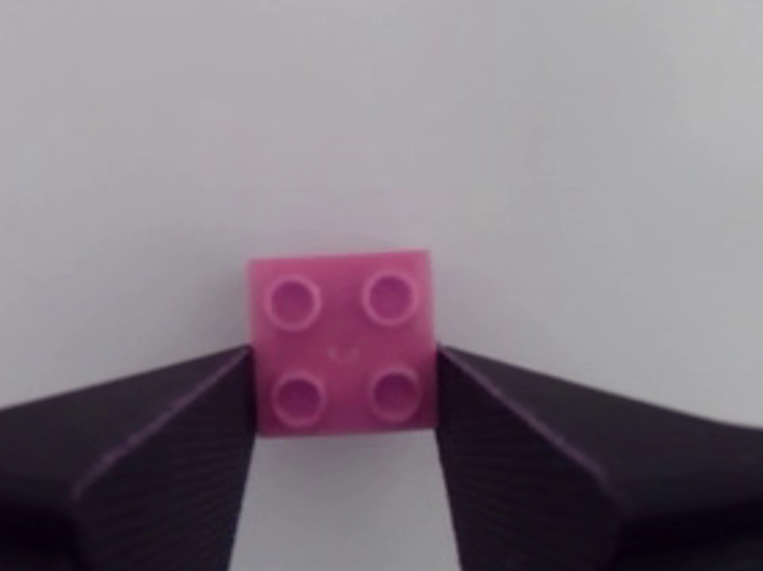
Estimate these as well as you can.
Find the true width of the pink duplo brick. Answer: It's about 3.0 cm across.
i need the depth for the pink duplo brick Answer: The pink duplo brick sits about 10.3 cm away.
